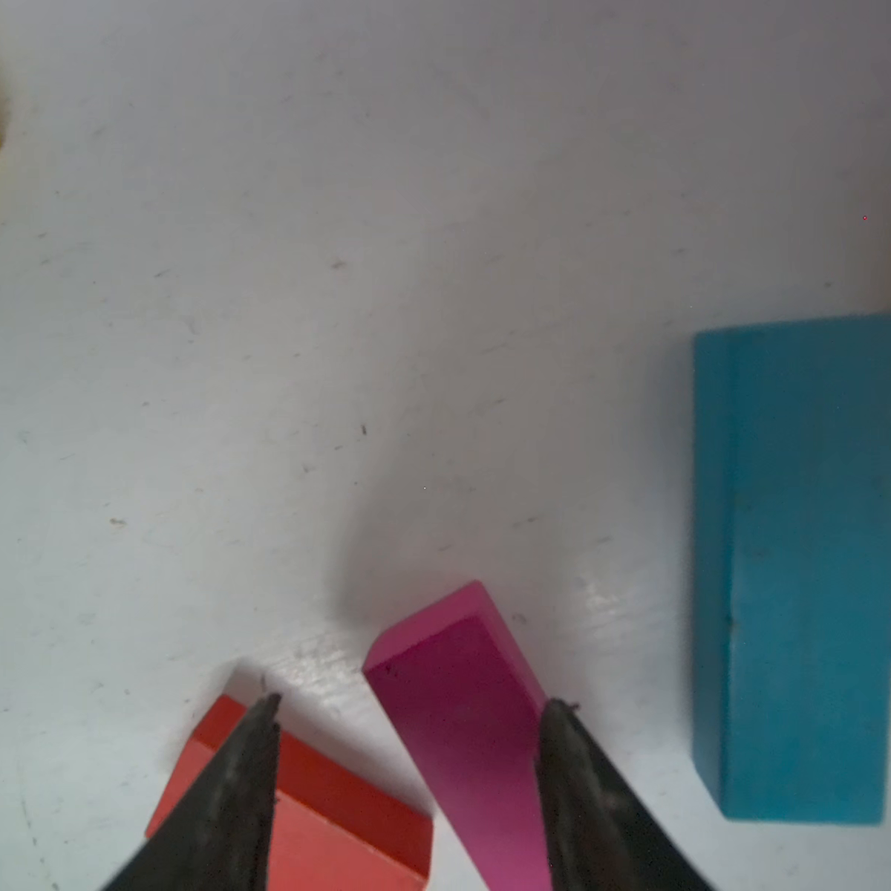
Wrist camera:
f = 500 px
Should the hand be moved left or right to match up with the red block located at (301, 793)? left
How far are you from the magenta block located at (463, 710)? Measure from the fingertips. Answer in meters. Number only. 0.01
